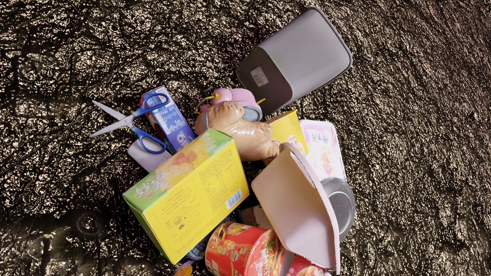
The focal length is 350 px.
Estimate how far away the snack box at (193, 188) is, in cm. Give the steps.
Edges: (145, 231), (240, 158)
Real size ≈ 22.2 cm
Apparent size = √((240 - 145)² + (231 - 158)²) = 120 px
Distance from the camera = focal length · real size / apparent size = 350 · 22.2 / 120 = 64.8 cm
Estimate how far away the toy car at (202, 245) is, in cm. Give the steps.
Edges: (189, 257), (230, 218)
Real size ≈ 11.6 cm
Apparent size = √((230 - 189)² + (257 - 218)²) = 57 px
Distance from the camera = focal length · real size / apparent size = 350 · 11.6 / 57 = 71.2 cm
